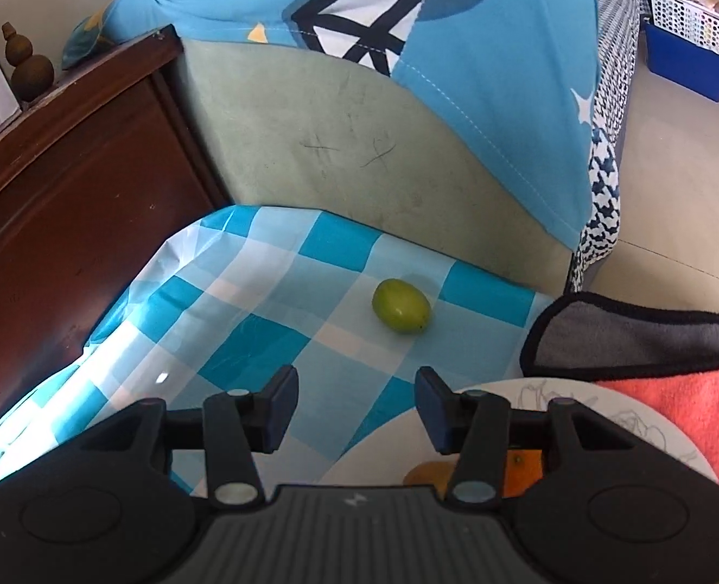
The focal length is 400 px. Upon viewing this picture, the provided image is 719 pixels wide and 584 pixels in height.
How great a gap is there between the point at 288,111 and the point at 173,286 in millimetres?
169

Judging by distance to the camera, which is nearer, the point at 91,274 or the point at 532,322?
the point at 532,322

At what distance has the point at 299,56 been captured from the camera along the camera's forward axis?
0.206 m

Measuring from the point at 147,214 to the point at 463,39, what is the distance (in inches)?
11.20

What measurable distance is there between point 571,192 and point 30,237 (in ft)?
1.173

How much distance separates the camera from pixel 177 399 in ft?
0.757

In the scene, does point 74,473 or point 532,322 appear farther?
point 532,322

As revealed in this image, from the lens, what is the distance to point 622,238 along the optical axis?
63.5 cm

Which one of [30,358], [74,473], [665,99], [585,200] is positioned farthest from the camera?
[665,99]

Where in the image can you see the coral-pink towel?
(707, 436)

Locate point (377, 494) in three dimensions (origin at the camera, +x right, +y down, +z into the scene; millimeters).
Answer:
(3, 31, 57)

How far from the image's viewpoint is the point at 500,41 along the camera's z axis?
142 millimetres

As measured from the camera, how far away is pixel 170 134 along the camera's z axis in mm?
301

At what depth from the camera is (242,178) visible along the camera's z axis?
1.125ft

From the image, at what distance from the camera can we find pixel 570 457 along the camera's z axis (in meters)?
0.062

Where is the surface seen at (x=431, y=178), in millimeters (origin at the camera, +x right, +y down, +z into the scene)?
(42, -66, 226)

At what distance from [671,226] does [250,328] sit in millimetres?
797

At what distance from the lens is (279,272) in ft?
0.952

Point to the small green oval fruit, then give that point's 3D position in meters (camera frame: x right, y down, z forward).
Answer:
[402, 312], at (0.024, 0.012, 0.223)
